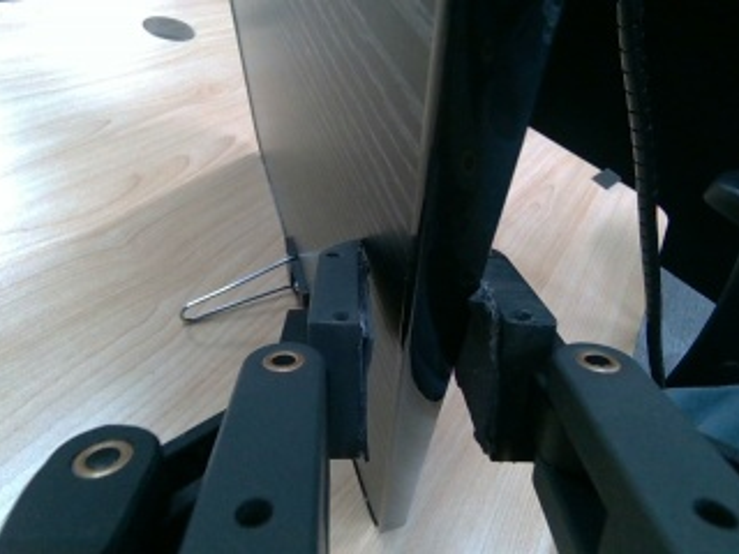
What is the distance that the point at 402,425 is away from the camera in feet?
0.431

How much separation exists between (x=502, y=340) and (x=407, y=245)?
0.073 ft

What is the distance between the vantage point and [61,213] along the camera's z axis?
297mm

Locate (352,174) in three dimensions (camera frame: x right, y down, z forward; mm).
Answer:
(-4, -26, 126)

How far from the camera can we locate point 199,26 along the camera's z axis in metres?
0.513

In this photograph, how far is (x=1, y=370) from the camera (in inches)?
8.93

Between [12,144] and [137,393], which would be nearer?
[137,393]

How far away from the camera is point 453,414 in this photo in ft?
0.965

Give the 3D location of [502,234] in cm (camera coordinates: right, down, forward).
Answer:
(11.4, -3.7, 43.3)

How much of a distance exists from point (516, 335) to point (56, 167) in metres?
0.342

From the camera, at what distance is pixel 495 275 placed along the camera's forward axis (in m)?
0.097

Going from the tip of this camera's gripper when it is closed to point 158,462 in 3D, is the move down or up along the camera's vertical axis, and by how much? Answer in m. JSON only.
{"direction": "down", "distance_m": 0.020}

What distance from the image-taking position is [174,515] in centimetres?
6.3

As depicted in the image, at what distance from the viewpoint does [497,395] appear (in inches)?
3.28

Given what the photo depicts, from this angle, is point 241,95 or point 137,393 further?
point 241,95

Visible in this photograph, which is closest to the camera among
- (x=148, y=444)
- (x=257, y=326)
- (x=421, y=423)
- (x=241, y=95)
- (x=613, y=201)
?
(x=148, y=444)

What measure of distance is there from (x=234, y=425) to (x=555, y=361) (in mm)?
47

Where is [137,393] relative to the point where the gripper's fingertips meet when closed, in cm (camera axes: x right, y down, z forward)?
(-12.0, 5.5, 12.9)

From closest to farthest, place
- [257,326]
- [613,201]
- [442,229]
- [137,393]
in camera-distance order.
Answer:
[442,229], [137,393], [257,326], [613,201]

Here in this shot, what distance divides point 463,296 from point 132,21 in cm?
52.2

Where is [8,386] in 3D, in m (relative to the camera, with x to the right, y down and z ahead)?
(-0.165, 0.050, 0.223)

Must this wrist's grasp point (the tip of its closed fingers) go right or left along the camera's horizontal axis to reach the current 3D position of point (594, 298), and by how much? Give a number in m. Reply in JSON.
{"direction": "right", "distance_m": 0.178}

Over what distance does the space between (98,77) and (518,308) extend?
43.3cm

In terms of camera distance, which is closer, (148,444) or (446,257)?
(148,444)

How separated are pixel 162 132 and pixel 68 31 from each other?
6.30 inches

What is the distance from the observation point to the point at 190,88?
431 mm

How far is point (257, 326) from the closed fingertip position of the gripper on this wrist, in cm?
19.4
